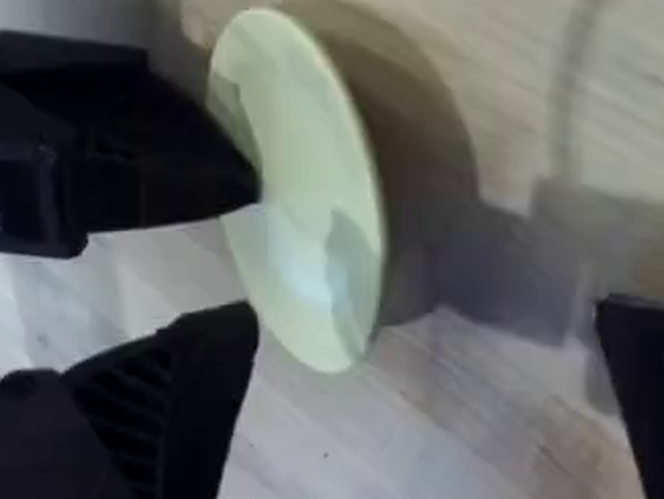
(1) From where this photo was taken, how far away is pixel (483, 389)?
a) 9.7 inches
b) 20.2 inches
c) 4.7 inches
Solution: a) 9.7 inches
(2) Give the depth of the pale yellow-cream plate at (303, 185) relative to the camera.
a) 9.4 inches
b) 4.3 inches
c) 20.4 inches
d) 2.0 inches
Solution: a) 9.4 inches
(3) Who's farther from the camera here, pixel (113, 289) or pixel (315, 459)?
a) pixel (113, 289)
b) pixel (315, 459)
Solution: a) pixel (113, 289)
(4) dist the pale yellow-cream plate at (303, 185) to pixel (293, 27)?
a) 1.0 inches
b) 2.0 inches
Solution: b) 2.0 inches
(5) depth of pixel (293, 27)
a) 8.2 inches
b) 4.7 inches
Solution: a) 8.2 inches
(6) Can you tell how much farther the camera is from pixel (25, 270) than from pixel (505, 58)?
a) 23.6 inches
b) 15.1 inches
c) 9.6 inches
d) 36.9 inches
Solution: c) 9.6 inches
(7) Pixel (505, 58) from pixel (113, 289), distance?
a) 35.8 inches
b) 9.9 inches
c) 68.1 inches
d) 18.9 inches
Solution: b) 9.9 inches
